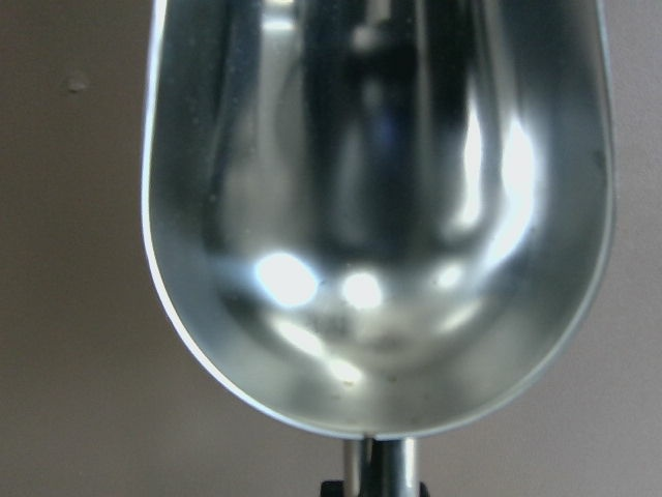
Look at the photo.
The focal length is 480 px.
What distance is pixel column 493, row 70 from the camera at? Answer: 13.1 centimeters
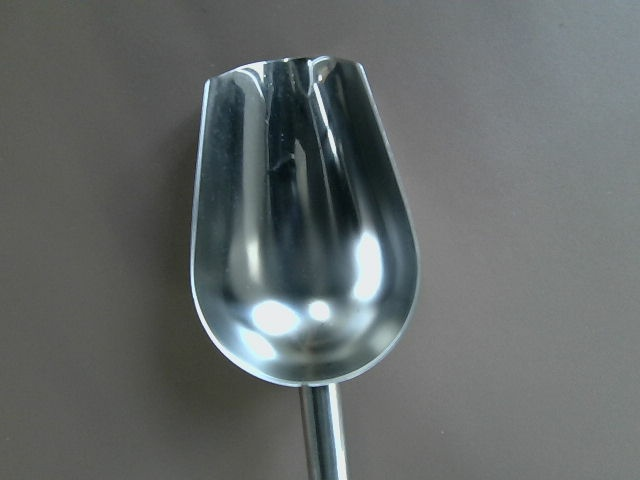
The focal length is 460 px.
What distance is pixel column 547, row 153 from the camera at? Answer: 22.6 centimeters
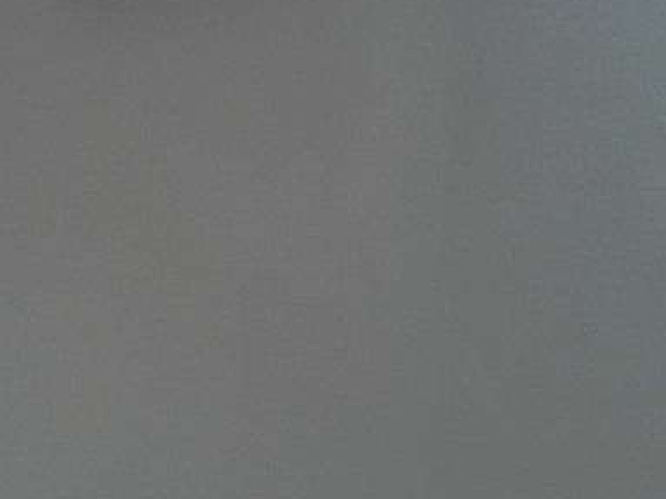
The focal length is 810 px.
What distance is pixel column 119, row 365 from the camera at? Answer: 30.3 centimeters
